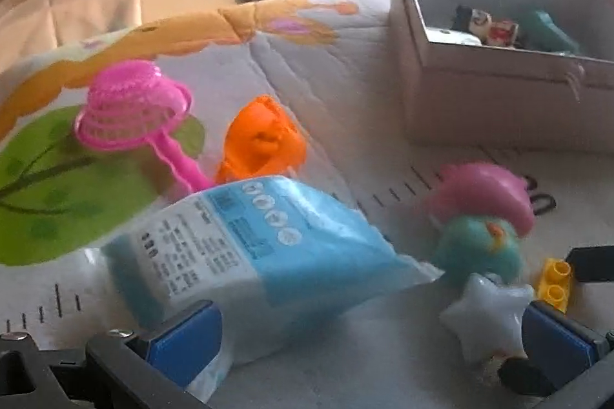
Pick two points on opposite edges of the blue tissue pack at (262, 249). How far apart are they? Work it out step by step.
Actual size: about 6.6 cm
Opposite edges: (232, 182), (301, 335)
Apparent size = sqrt((301 - 232)^2 + (335 - 182)^2) = 168 px
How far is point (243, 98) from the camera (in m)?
0.314
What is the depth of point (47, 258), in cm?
20.2
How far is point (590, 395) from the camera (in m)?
0.071
